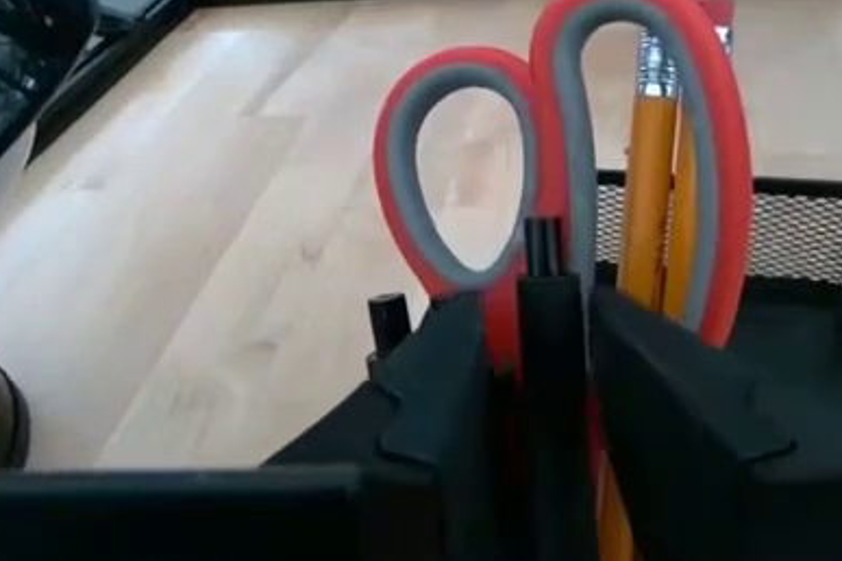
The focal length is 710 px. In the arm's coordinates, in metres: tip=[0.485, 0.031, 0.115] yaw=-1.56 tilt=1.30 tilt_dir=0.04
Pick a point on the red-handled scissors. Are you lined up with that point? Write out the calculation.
Red-handled scissors: at (579, 138)
Where the gripper would land if it went straight down: (529, 311)
Error right in the image ≈ 0.009 m
Error up in the image ≈ 0.009 m
Image right, in the arm's axes = (cos(yaw), sin(yaw)) = (cos(-1.56), sin(-1.56)) = (0.011, -1.000)
Image up, in the arm's axes = (-sin(yaw), cos(yaw)) = (1.000, 0.011)
Move = error right · image right + error up · image up = 0.009 · (0.011, -1.000) + 0.009 · (1.000, 0.011) = (0.009, -0.009) m
Goal = tip + move = (0.485, 0.031) + (0.009, -0.009) = (0.494, 0.022) m
Length of the move = √(0.009² + (-0.009)²) = 0.013 m
Lined up (within 0.02 m)? 0.013 < 0.02, so yes
